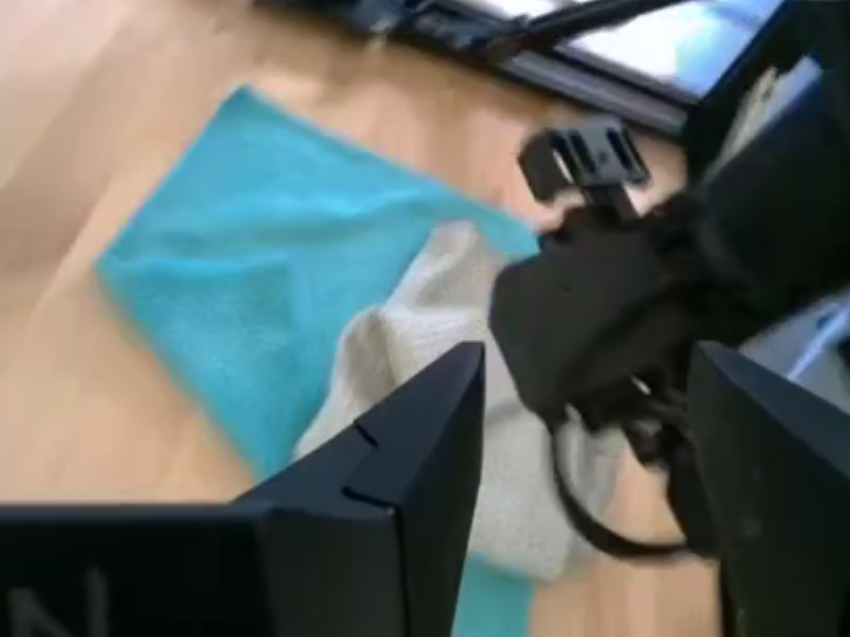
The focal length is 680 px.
Identify whether the teal towel at pixel (272, 241) is left or right of the gripper in the image.
[1] right
[2] left
Answer: [2]
Distance of the light grey towel at pixel (397, 337) from the gripper fingertips?
[1] 0.07 m
[2] 0.33 m
[3] 0.15 m
[4] 0.69 m
Answer: [2]
How far forward of the tool tip is the teal towel at pixel (272, 241), along the tool axis?
[1] 0.07 m
[2] 0.15 m
[3] 0.32 m
Answer: [3]
